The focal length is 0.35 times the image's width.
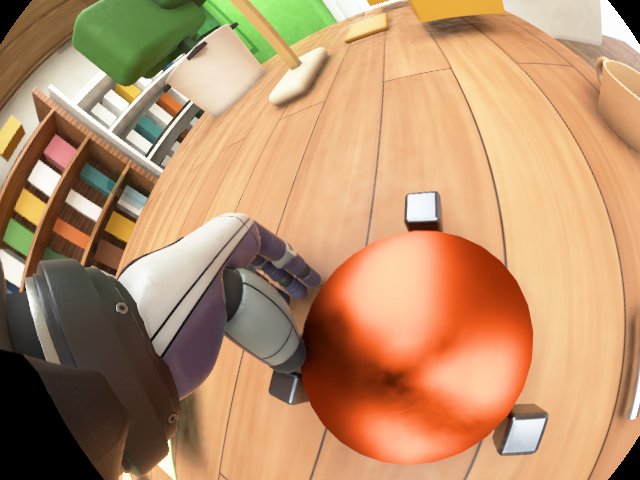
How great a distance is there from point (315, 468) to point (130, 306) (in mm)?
184

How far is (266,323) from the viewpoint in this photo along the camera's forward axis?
0.081 m

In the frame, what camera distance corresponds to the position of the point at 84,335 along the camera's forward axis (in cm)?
2.2

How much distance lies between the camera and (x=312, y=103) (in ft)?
1.205

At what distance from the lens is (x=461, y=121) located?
0.591 feet

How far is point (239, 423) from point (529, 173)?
352 millimetres

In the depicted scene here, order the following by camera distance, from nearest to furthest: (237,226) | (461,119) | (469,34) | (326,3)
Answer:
(237,226), (461,119), (469,34), (326,3)

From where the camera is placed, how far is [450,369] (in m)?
0.065

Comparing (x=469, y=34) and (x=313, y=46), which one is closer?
(x=469, y=34)

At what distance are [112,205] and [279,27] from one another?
2.425m

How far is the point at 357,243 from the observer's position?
0.189 metres

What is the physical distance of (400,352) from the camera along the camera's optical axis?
79 millimetres

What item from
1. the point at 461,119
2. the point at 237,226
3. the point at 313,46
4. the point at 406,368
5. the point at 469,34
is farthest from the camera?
the point at 313,46

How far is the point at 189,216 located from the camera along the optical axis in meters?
0.449

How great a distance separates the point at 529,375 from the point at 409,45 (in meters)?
0.531

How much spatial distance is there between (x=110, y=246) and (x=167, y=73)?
1673 mm

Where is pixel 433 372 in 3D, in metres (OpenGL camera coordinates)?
(0.043, -0.050, -0.068)

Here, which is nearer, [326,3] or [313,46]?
[313,46]

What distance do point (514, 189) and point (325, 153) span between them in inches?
8.47

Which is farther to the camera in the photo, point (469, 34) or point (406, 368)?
point (469, 34)

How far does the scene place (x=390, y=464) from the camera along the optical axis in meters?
0.093

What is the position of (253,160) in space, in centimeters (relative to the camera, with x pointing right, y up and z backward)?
(-12.0, 14.4, -37.9)

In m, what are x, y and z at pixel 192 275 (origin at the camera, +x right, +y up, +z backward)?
(-0.039, -0.011, -0.061)
